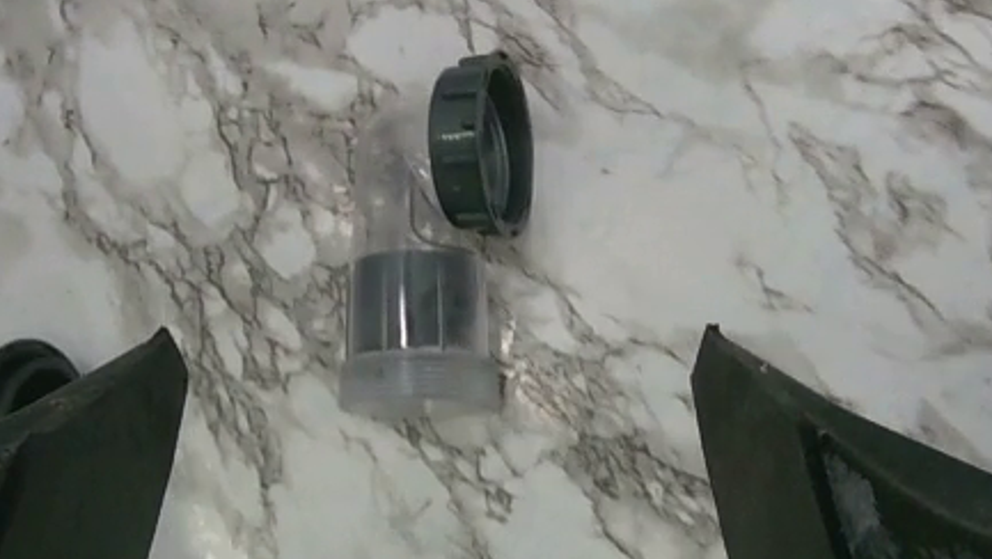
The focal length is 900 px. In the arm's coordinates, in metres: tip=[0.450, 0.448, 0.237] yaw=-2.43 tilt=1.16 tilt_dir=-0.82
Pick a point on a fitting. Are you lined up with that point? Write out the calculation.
Fitting: pixel (415, 310)
Where the gripper would land if lowered straight down: (506, 443)
Gap right in the picture ≈ -0.027 m
Gap up in the picture ≈ 0.042 m
Picture right, in the arm's axes = (cos(yaw), sin(yaw)) = (cos(-2.43), sin(-2.43)) = (-0.757, -0.653)
Picture up, in the arm's axes = (-sin(yaw), cos(yaw)) = (0.653, -0.757)
Move = gap right × picture right + gap up × picture up = -0.027 × (-0.757, -0.653) + 0.042 × (0.653, -0.757) = (0.048, -0.014) m
Target = tip + move = (0.450, 0.448) + (0.048, -0.014) = (0.498, 0.434) m
Distance to move = √(0.048² + (-0.014)²) = 0.050 m
Lined up (within 0.02 m)? 0.050 ≥ 0.02, so no
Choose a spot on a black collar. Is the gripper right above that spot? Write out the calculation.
Black collar: pixel (482, 140)
Where the gripper would land if lowered straight down: (506, 443)
Gap right in the picture ≈ -0.002 m
Gap up in the picture ≈ 0.098 m
Picture right, in the arm's axes = (cos(yaw), sin(yaw)) = (cos(-2.43), sin(-2.43)) = (-0.757, -0.653)
Picture up, in the arm's axes = (-sin(yaw), cos(yaw)) = (0.653, -0.757)
Move = gap right × picture right + gap up × picture up = -0.002 × (-0.757, -0.653) + 0.098 × (0.653, -0.757) = (0.066, -0.073) m
Target = tip + move = (0.450, 0.448) + (0.066, -0.073) = (0.516, 0.375) m
Distance to move = √(0.066² + (-0.073)²) = 0.098 m
Lined up (within 0.02 m)? 0.098 ≥ 0.02, so no
